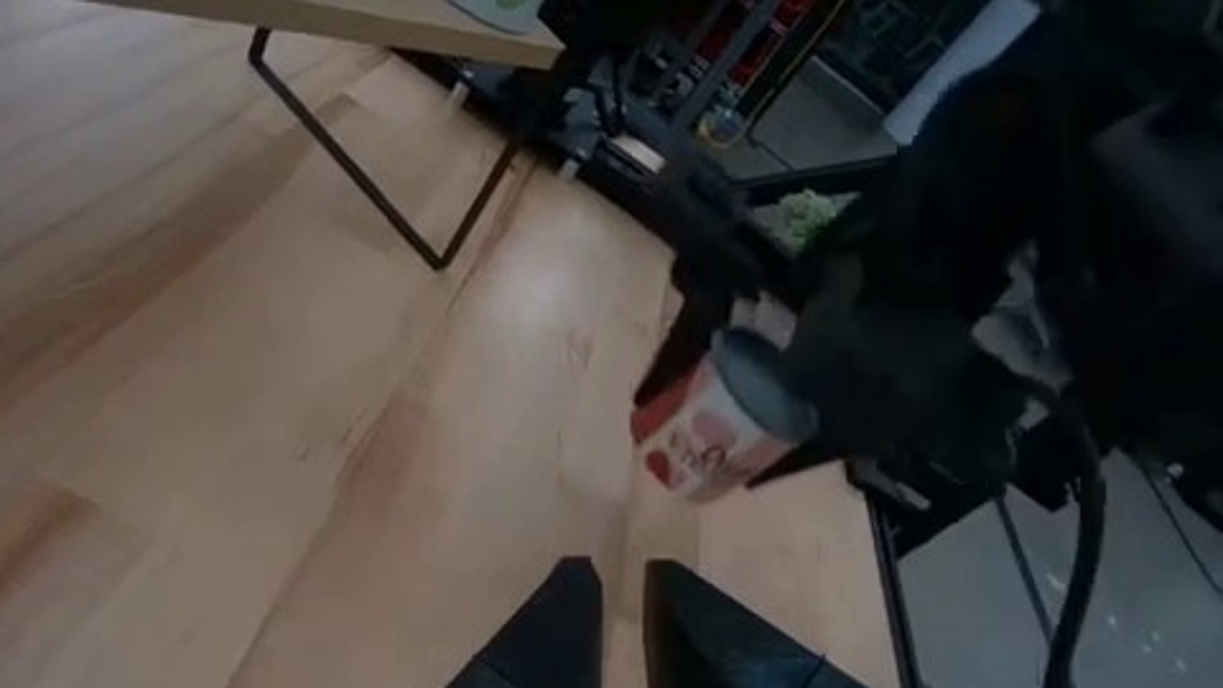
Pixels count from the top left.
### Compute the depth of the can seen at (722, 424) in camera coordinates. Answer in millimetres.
341 mm

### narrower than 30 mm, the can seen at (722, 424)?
nope

